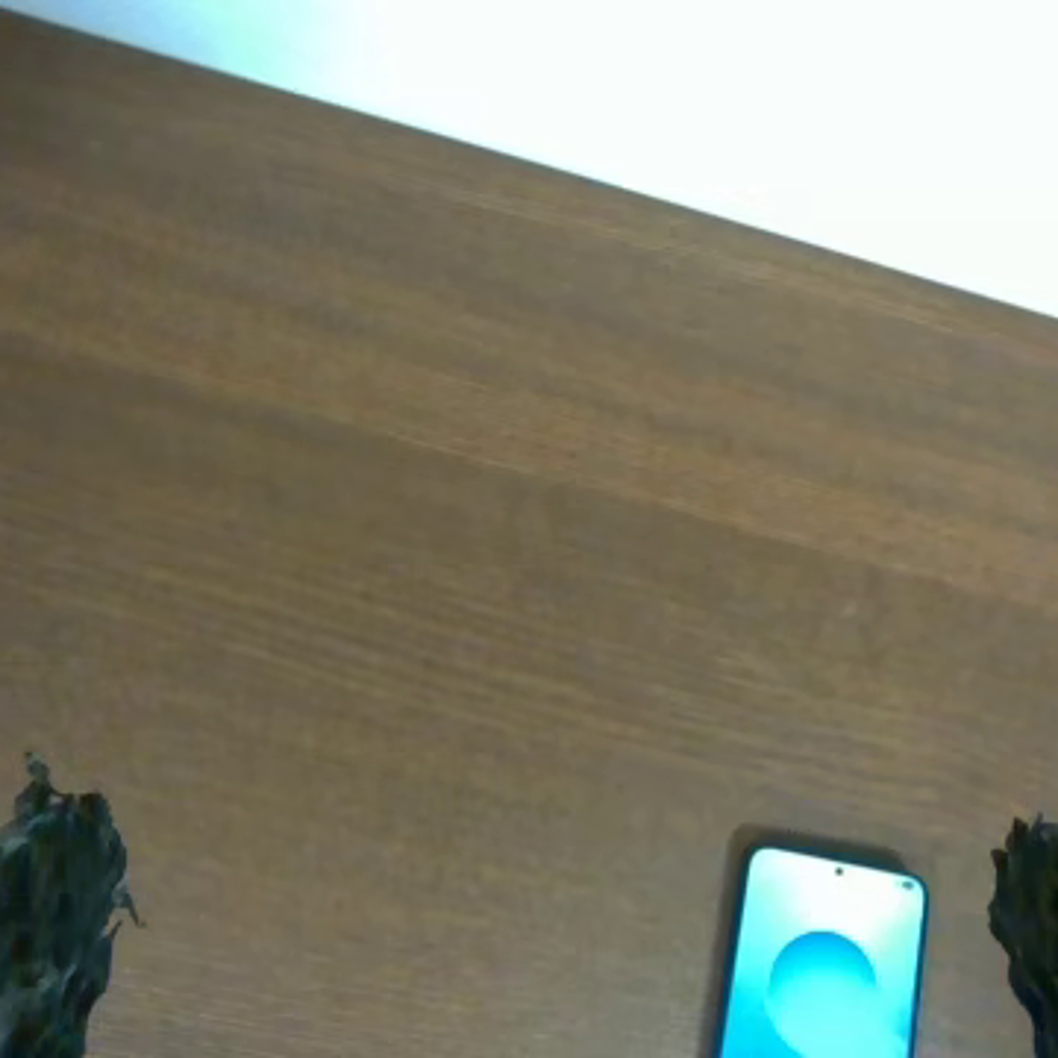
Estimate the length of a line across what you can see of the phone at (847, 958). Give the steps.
Actual size ≈ 7.9 cm
Opposite edges: (726, 945), (921, 967)
Size in pixels = √((921 − 726)² + (967 − 945)²) = 196 px
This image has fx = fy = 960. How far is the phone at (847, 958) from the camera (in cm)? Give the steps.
Distance from the camera = focal length × actual size / size in pixels = 960 × 7.9 / 196 = 38.7 cm
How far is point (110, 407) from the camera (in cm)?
38.9
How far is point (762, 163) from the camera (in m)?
0.41
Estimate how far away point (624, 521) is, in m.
0.41
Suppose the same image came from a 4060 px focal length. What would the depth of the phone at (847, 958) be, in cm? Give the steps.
Distance from the camera = focal length × actual size / size in pixels = 4060 × 7.9 / 196 = 163.6 cm
